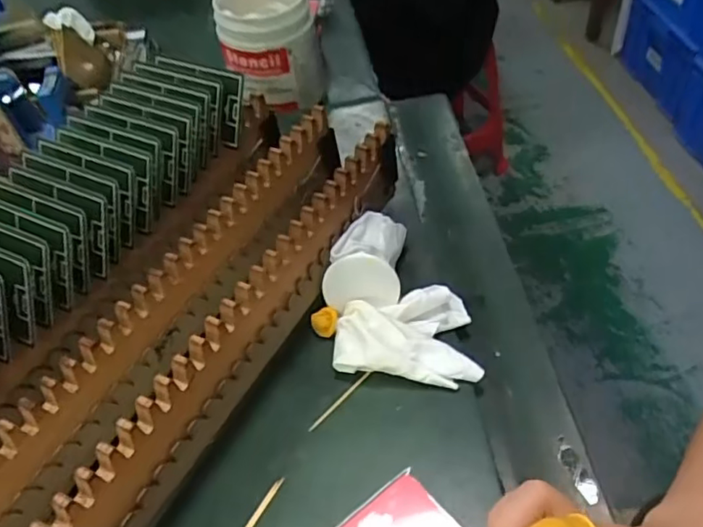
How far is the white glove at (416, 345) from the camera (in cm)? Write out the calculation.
Edges: (333, 347), (484, 371)
Real span ≈ 10.3 cm
Apparent span = √((484 − 333)² + (371 − 347)²) = 153 px
Focal length ≈ 580 px
Distance from the camera = focal length × real span ÷ apparent span = 580 × 10.3 ÷ 153 = 39.0 cm
